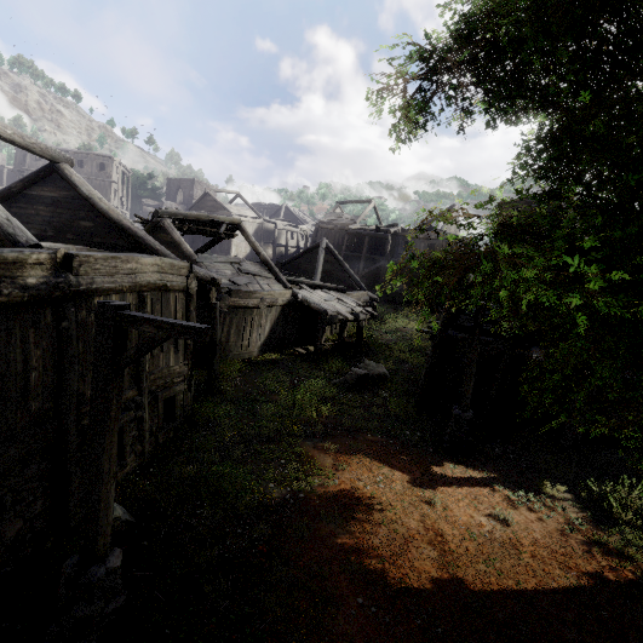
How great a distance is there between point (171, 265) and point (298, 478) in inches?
251

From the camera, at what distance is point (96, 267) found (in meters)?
7.24

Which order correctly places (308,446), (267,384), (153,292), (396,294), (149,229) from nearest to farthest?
(153,292)
(308,446)
(267,384)
(149,229)
(396,294)

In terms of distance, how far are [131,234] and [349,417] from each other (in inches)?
363

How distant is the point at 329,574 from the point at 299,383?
8554 mm

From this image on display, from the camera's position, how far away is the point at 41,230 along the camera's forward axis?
11.3 metres

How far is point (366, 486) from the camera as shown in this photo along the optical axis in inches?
398

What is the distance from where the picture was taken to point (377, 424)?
13567 millimetres

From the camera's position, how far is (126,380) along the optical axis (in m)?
8.73

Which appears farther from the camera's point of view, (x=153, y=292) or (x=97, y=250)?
(x=97, y=250)

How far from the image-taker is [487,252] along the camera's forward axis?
4.06 m

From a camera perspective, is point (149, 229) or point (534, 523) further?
point (149, 229)

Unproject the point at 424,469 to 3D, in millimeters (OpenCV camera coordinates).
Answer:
(2862, 4111, 11268)

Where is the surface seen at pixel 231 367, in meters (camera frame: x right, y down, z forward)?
(-3.83, 1.93, 16.45)

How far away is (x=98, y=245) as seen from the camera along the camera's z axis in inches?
437

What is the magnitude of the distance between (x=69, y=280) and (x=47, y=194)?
685cm

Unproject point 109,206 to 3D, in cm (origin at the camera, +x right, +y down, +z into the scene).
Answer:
(-624, -339, 1095)

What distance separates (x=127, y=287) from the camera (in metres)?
8.17

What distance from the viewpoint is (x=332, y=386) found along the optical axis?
16.2 m

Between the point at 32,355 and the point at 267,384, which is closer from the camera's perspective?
the point at 32,355

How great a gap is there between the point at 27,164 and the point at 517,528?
5424 cm

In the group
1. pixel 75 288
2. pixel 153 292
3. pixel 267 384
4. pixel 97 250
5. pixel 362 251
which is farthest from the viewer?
pixel 362 251

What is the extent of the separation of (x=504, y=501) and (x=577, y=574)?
7.03 feet
